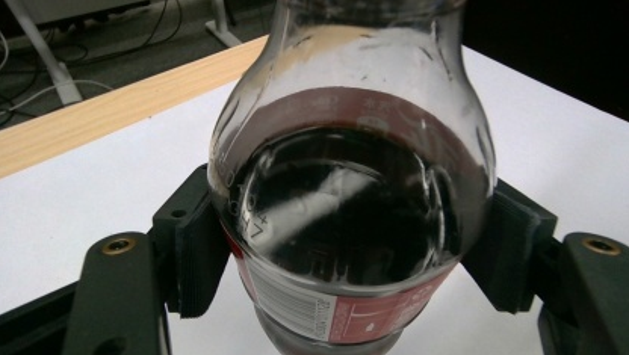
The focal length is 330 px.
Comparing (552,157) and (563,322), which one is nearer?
(563,322)

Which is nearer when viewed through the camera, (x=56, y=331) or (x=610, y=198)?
(x=56, y=331)

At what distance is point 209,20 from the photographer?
164.7 centimetres

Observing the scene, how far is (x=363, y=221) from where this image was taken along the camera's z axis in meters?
0.063

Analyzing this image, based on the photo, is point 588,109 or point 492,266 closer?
point 492,266

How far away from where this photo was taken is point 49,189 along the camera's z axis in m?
0.264

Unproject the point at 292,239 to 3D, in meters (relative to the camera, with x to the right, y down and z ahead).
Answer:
(-0.004, 0.012, 0.065)

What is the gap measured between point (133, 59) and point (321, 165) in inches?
64.64

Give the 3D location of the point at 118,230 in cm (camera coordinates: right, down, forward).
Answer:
(-14.6, 4.0, 24.3)

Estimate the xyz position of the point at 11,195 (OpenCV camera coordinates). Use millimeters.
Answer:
(-241, 14, 259)

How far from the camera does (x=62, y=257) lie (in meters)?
0.228

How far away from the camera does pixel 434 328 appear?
21.1 cm

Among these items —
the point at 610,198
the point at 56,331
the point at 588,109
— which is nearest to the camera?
the point at 56,331

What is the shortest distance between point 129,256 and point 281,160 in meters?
0.037

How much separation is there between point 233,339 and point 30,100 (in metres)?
1.458

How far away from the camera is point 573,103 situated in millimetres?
380

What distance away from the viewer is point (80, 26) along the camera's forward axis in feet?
4.985

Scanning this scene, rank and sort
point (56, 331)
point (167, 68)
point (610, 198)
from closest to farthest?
1. point (56, 331)
2. point (610, 198)
3. point (167, 68)

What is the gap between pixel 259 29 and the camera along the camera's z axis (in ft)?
5.288

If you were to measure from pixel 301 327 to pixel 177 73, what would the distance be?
1.315 ft

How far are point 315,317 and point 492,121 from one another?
1.129 ft

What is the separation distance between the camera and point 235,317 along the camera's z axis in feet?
0.684

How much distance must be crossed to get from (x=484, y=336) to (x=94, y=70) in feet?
5.347
